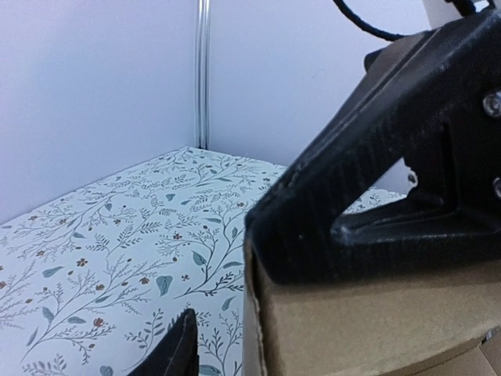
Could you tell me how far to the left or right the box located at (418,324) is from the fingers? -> Right by 3.7 cm.
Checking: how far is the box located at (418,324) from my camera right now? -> 4.5 cm.
